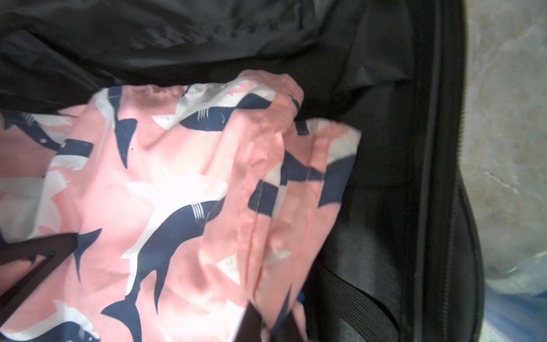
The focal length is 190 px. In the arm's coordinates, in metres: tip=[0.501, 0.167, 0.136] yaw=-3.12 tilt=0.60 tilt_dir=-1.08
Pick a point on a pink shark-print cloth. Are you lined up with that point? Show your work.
Pink shark-print cloth: at (192, 177)
Going straight down, the gripper lands at: (269, 279)
Error right in the image ≈ -0.050 m
Error up in the image ≈ 0.055 m
Image right, in the arm's axes = (cos(yaw), sin(yaw)) = (cos(-3.12), sin(-3.12)) = (-1.000, -0.022)
Image up, in the arm's axes = (-sin(yaw), cos(yaw)) = (0.022, -1.000)
Move = error right × image right + error up × image up = -0.050 × (-1.000, -0.022) + 0.055 × (0.022, -1.000) = (0.051, -0.054) m
Target = tip + move = (0.501, 0.167) + (0.051, -0.054) = (0.552, 0.113) m
Distance to move = √(0.051² + (-0.054)²) = 0.074 m
Lined up (within 0.02 m)? 0.074 ≥ 0.02, so no
